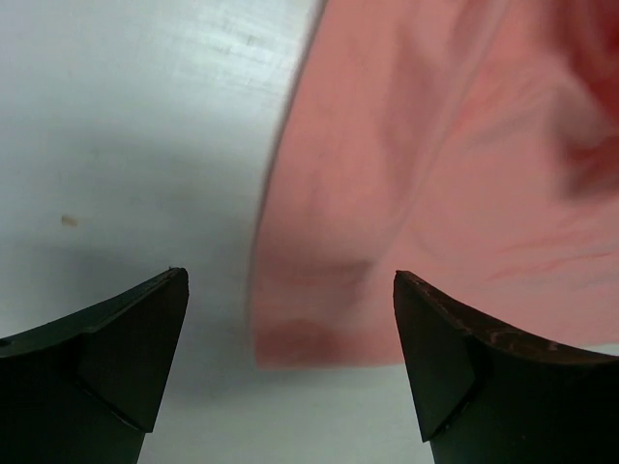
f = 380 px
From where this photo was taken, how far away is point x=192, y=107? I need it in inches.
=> It's about 5.9 in away.
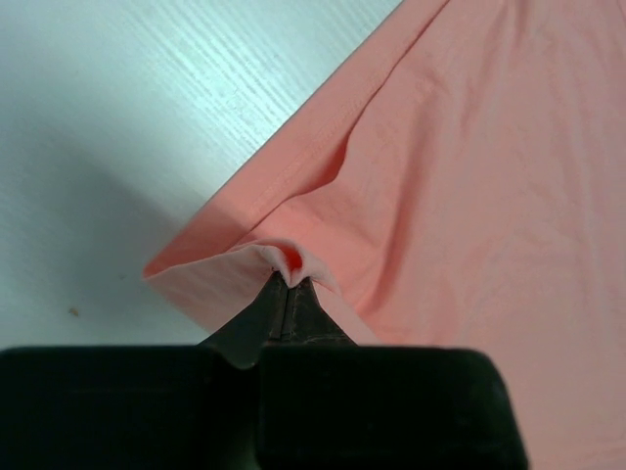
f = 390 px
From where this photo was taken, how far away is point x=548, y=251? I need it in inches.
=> It's about 11.7 in away.
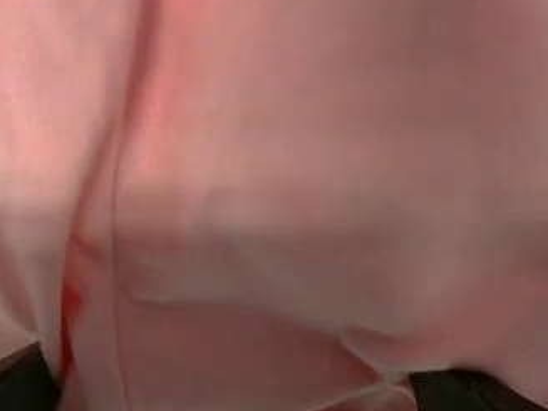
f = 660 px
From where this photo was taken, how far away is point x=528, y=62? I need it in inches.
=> It's about 4.6 in away.
